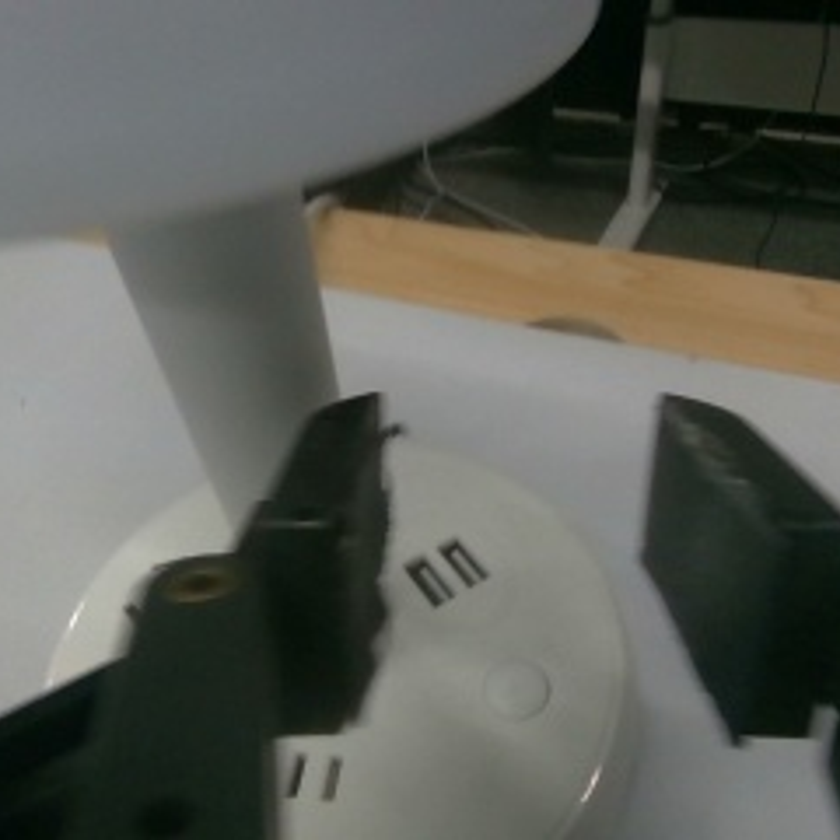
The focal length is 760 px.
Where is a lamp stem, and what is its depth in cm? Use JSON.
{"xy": [215, 267], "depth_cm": 8.5}
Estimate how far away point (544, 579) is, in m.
0.16
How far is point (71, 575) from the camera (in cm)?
20.6
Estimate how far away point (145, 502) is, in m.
0.22
